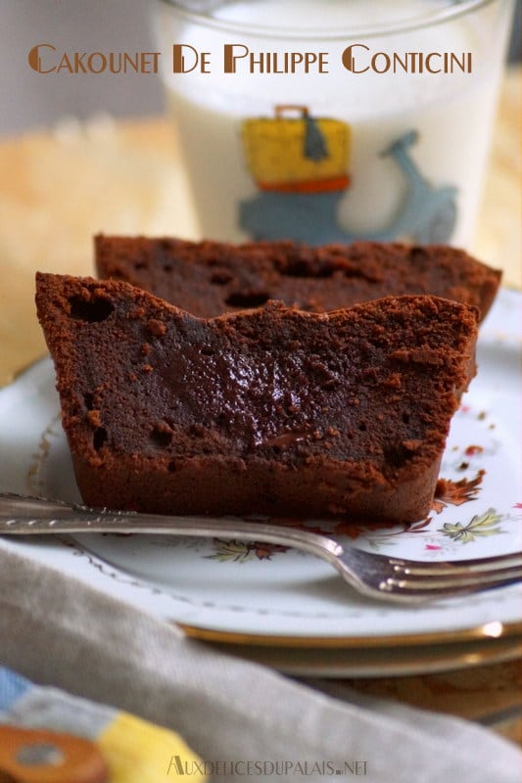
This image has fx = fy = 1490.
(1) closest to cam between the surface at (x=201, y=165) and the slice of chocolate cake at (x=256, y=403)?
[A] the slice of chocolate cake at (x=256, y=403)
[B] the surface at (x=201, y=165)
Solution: A
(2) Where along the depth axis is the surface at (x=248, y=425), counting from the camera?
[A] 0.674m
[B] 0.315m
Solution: B
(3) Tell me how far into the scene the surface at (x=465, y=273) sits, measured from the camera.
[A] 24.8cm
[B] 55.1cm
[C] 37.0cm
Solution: C
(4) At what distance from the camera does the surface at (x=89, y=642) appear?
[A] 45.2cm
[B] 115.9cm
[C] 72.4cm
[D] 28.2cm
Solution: D
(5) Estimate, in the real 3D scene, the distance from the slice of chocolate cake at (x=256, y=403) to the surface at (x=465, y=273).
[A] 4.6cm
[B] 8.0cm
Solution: B
